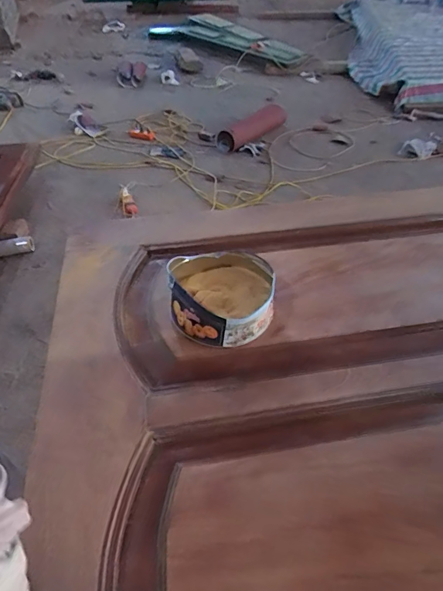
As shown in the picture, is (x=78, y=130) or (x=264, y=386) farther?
(x=78, y=130)

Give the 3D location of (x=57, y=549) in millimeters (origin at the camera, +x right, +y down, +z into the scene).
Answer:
(-155, 240, 386)

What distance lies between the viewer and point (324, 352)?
552mm

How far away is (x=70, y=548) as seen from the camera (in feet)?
1.259

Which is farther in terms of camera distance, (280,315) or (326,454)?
(280,315)

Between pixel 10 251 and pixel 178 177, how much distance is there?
934 millimetres

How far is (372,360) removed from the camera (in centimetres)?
54.1

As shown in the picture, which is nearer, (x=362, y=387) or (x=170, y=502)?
(x=170, y=502)

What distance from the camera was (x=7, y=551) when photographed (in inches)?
11.41

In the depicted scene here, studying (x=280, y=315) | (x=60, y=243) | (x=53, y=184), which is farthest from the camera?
(x=53, y=184)

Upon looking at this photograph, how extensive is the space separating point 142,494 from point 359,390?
0.923 ft

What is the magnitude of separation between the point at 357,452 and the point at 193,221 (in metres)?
1.841

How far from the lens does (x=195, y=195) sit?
223.3 centimetres

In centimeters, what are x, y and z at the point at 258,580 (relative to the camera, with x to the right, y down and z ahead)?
(3.4, 25.7, 36.9)

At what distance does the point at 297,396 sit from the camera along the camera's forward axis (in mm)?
503

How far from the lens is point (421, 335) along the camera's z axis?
576mm

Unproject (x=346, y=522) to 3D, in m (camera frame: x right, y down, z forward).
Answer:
(0.123, 0.223, 0.402)

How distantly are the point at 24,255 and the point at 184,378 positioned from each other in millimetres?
1541

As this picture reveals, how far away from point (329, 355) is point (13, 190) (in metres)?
2.012

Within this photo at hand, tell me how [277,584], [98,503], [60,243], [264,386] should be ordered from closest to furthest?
[277,584] < [98,503] < [264,386] < [60,243]

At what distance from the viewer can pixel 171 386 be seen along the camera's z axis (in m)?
0.514

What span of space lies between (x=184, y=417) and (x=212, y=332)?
0.114 metres

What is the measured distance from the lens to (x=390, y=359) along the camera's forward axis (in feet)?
1.773
